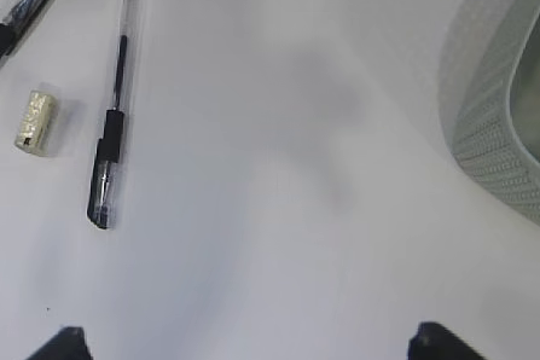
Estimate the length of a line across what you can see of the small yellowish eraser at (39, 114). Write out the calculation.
Actual size ~ 3.4 cm
Edge pixels: (29, 152), (46, 93)
Size in pixels = sqrt((46 - 29)**2 + (152 - 93)**2) = 61 px
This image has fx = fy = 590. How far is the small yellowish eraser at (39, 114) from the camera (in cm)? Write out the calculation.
Distance from the camera = focal length * actual size / size in pixels = 590 * 3.4 / 61 = 32.9 cm
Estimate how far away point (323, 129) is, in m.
0.358
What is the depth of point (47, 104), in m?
0.326
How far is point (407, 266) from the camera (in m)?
0.354
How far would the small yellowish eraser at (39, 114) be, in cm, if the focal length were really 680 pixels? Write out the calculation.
Distance from the camera = focal length * actual size / size in pixels = 680 * 3.4 / 61 = 37.9 cm
